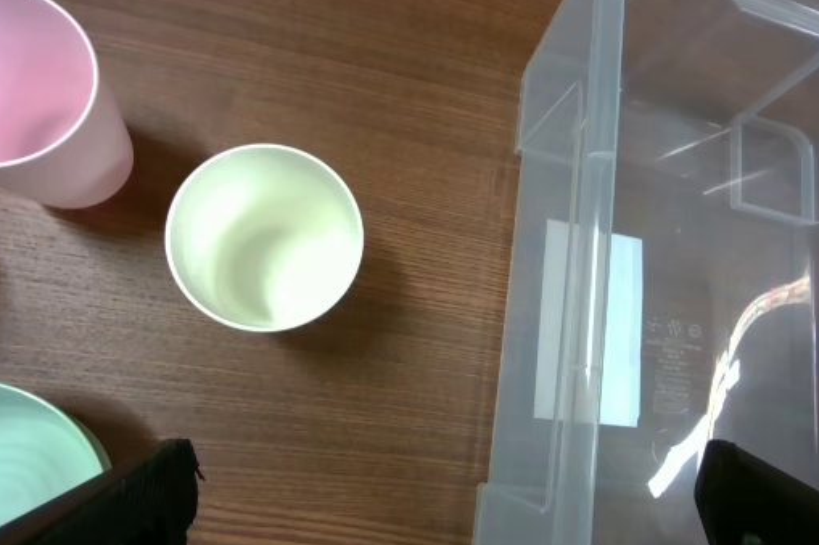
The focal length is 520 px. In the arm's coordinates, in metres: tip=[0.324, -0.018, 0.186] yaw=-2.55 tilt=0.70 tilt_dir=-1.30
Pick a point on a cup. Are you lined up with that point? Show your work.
Cup: at (28, 121)
Spot straight below the gripper: (353, 412)
Error right in the image ~ -0.171 m
Error up in the image ~ 0.145 m
Image right, in the arm's axes = (cos(yaw), sin(yaw)) = (cos(-2.55), sin(-2.55)) = (-0.830, -0.558)
Image up, in the arm's axes = (-sin(yaw), cos(yaw)) = (0.558, -0.830)
Move = error right * image right + error up * image up = -0.171 * (-0.830, -0.558) + 0.145 * (0.558, -0.830) = (0.223, -0.025) m
Goal = tip + move = (0.324, -0.018) + (0.223, -0.025) = (0.547, -0.043) m
Distance to move = sqrt(0.223**2 + (-0.025)**2) = 0.224 m
Lined up (within 0.02 m)? 0.224 >= 0.02, so no
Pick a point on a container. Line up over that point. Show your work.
Container: at (740, 232)
Spot straight below the gripper: (353, 412)
Error right in the image ~ 0.267 m
Error up in the image ~ 0.123 m
Image right, in the arm's axes = (cos(yaw), sin(yaw)) = (cos(-2.55), sin(-2.55)) = (-0.830, -0.558)
Image up, in the arm's axes = (-sin(yaw), cos(yaw)) = (0.558, -0.830)
Move = error right * image right + error up * image up = 0.267 * (-0.830, -0.558) + 0.123 * (0.558, -0.830) = (-0.153, -0.251) m
Goal = tip + move = (0.324, -0.018) + (-0.153, -0.251) = (0.171, -0.269) m
Distance to move = sqrt((-0.153)**2 + (-0.251)**2) = 0.294 m
Lined up to begin with (within 0.02 m)? 0.294 >= 0.02, so no
